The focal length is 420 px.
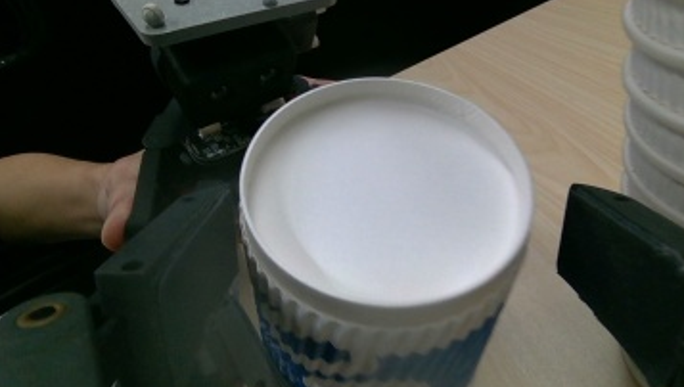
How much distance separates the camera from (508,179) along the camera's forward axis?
0.083 meters

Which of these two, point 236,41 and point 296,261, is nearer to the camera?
point 296,261

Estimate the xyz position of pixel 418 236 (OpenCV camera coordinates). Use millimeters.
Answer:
(14, 8, 76)

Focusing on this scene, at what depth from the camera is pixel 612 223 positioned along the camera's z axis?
0.078 meters

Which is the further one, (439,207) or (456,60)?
(456,60)

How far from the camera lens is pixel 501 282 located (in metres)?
0.073

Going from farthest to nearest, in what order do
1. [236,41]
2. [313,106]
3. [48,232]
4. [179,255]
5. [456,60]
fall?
1. [456,60]
2. [48,232]
3. [236,41]
4. [313,106]
5. [179,255]

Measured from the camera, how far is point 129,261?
0.220 ft

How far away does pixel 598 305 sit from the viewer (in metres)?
0.083

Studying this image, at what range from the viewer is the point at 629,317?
0.075m

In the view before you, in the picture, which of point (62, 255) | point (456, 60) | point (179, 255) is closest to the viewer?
point (179, 255)

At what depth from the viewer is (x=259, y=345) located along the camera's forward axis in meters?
0.119

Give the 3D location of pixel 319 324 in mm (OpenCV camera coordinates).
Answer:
(-4, 24, 76)

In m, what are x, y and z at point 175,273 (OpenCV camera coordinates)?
(-0.027, 0.013, 0.070)

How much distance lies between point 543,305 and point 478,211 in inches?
6.52

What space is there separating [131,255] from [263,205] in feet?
0.080

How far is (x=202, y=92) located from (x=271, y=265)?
9.9 centimetres

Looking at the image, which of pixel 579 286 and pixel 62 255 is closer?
pixel 579 286

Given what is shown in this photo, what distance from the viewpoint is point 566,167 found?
277 millimetres

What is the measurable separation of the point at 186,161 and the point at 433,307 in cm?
12.1

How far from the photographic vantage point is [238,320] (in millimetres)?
123

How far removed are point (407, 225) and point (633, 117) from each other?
82 mm

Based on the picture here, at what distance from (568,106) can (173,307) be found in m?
0.340
